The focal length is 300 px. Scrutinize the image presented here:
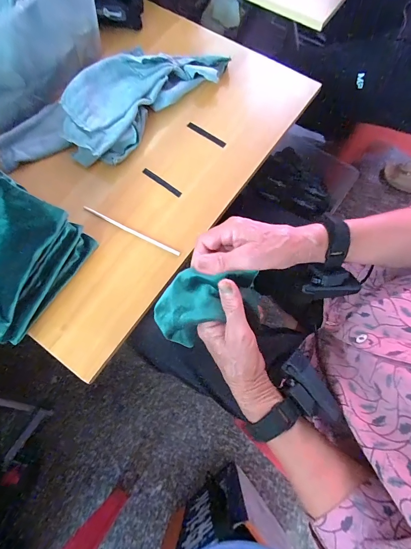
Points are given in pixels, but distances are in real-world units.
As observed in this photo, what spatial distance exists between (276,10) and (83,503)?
1.138 metres

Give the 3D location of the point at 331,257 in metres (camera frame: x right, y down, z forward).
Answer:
(0.146, -0.019, 0.346)

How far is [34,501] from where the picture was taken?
0.719m

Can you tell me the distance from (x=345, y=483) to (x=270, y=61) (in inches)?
24.64

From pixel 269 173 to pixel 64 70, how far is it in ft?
1.763

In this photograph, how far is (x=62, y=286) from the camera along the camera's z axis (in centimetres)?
42.6

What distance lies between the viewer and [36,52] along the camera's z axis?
0.440 m

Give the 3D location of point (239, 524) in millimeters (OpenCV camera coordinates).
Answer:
(55, 394, 473)

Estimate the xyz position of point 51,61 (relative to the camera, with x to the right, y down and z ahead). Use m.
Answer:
(-0.239, -0.330, 0.466)

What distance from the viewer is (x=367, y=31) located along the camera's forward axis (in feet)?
2.156

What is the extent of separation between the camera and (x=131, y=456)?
2.604 feet

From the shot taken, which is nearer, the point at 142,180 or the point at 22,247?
the point at 22,247

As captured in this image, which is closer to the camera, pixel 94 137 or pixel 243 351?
pixel 243 351

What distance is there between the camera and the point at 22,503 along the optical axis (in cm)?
70.7

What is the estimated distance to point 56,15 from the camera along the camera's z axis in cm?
46.2

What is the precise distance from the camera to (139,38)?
58.2 centimetres

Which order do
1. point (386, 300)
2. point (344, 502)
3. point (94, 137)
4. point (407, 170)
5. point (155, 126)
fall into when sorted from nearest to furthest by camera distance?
point (344, 502)
point (386, 300)
point (94, 137)
point (155, 126)
point (407, 170)

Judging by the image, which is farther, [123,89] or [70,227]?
[123,89]

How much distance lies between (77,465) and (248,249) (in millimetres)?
796

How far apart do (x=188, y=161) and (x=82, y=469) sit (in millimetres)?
805

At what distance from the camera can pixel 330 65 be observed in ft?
2.512

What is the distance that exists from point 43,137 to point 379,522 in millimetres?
659

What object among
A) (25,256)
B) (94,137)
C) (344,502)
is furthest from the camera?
(94,137)
